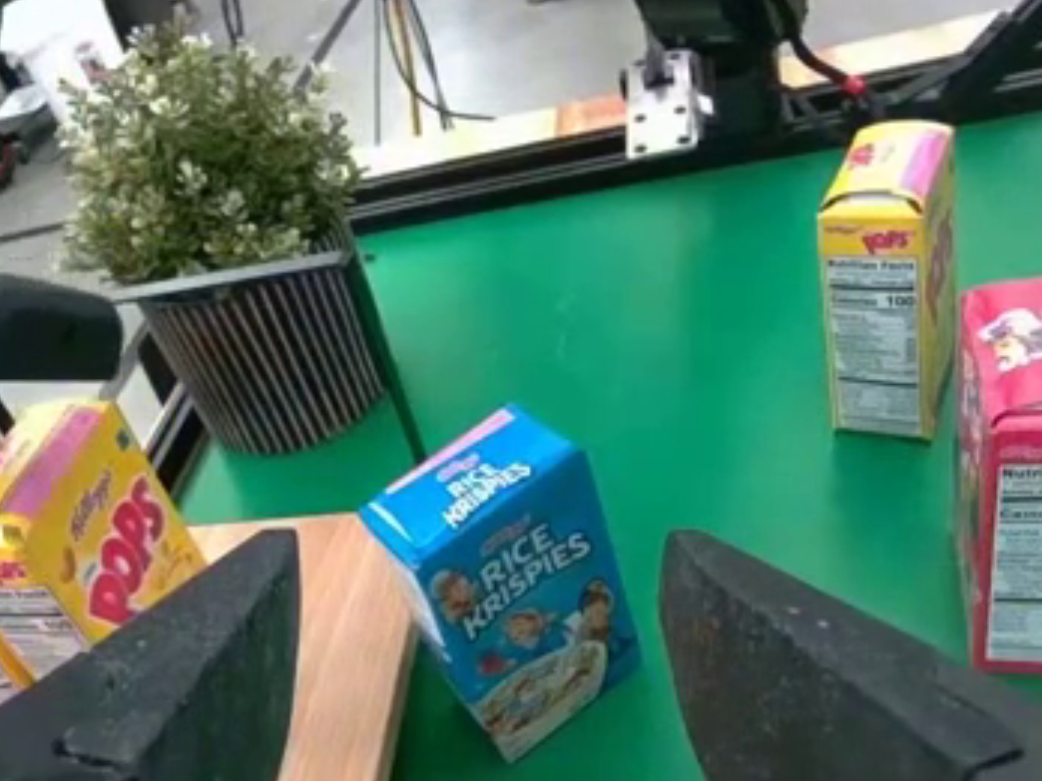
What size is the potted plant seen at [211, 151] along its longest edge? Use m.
Approx. 0.236 m
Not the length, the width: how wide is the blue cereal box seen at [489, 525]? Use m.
Approx. 0.076 m
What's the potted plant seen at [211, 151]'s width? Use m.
Approx. 0.150 m
